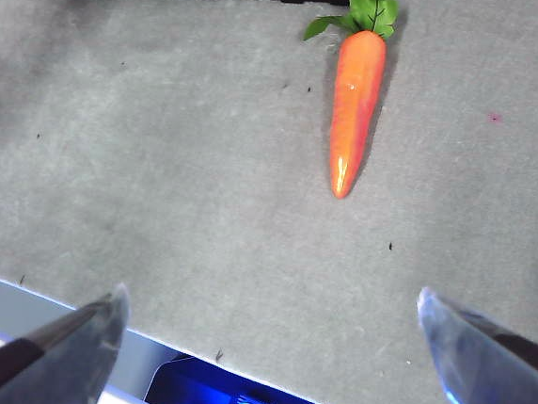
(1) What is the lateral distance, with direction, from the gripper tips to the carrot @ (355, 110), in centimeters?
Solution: right by 6.3cm
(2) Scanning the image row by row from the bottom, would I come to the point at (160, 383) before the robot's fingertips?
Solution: yes
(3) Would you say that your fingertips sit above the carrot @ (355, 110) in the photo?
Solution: no
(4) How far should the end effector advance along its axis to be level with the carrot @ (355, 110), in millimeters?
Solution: approx. 233mm
